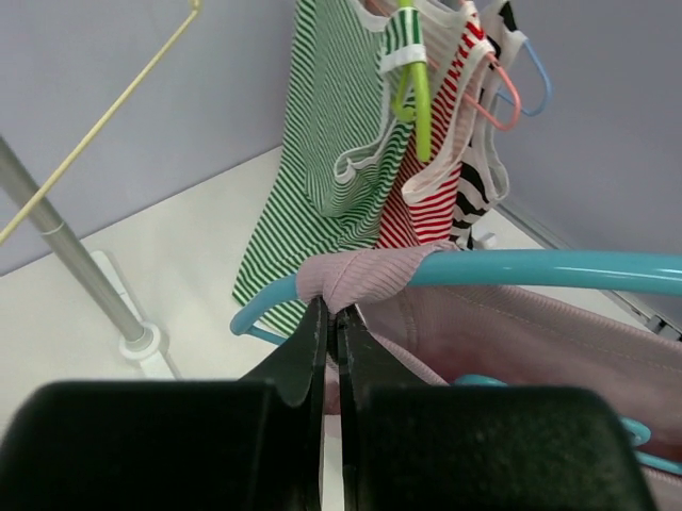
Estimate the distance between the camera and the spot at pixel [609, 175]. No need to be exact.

I'd say 60 centimeters.

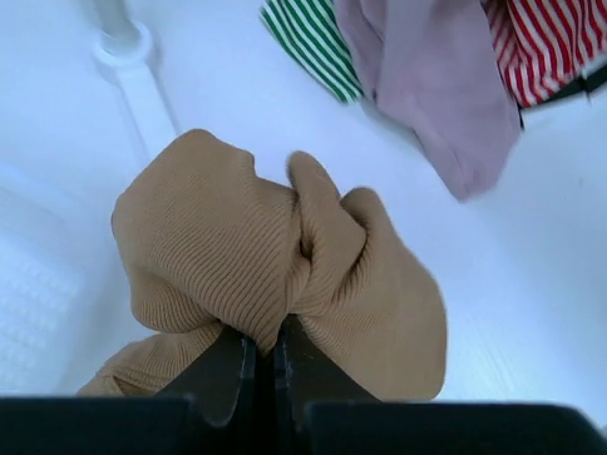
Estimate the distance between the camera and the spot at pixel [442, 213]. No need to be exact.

I'd say 43 centimeters.

